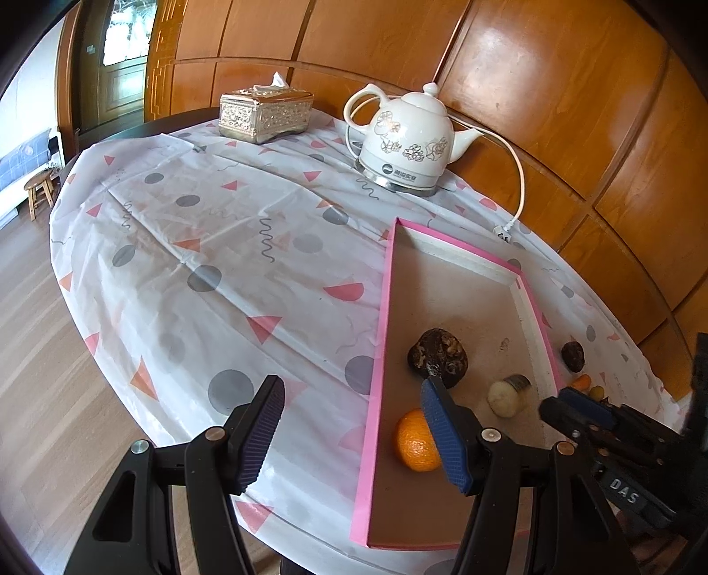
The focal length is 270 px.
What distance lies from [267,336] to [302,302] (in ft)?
0.142

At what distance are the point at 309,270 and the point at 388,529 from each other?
0.216m

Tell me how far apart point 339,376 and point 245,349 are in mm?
68

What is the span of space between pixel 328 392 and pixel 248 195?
0.256 metres

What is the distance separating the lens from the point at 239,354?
17.3 centimetres

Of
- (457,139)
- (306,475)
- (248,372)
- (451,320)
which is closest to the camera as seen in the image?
(306,475)

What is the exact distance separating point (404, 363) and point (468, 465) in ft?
0.459

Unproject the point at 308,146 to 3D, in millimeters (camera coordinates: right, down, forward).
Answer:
(-83, -306, 445)

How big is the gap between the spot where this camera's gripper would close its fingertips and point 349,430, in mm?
54

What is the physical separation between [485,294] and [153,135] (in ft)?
2.231

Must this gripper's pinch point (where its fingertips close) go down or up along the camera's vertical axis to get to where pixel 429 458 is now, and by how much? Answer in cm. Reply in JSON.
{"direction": "down", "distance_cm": 5.2}

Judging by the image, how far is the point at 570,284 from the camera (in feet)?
1.344

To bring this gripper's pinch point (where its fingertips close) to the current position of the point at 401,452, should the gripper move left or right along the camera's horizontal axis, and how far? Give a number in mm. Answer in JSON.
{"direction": "right", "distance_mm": 29}

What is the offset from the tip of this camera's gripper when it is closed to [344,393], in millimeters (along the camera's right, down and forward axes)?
(-4, 23, 47)

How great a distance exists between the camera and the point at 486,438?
0.071 meters

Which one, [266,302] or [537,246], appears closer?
[266,302]

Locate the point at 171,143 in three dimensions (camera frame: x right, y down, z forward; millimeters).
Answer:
(-338, -310, 356)

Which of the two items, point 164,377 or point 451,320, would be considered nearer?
point 164,377

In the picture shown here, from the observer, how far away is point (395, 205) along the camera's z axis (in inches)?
13.64

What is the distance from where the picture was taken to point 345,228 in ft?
0.986

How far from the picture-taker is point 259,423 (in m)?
0.081

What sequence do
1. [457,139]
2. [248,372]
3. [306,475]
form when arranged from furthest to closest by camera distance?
1. [457,139]
2. [248,372]
3. [306,475]

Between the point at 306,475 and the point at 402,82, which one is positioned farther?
the point at 402,82

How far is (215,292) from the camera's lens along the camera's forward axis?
0.647ft

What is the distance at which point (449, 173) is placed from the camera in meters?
0.480

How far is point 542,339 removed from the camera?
0.241 meters

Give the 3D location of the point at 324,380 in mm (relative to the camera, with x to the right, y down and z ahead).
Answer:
(-18, 49, 179)
